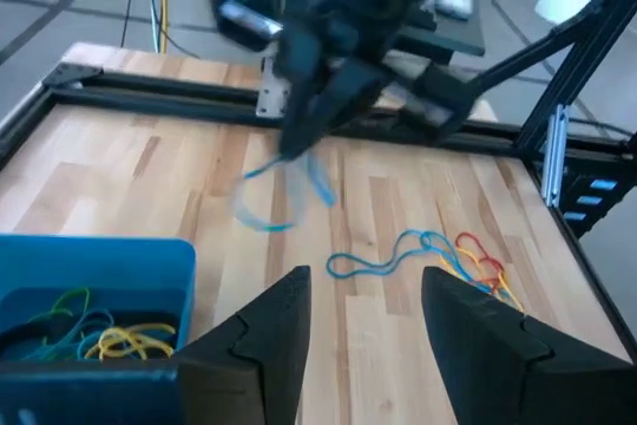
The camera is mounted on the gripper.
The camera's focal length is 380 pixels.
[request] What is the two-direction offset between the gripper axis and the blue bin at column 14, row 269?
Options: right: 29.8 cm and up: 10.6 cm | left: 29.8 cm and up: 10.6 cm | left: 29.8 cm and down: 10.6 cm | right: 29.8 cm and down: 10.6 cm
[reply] left: 29.8 cm and down: 10.6 cm
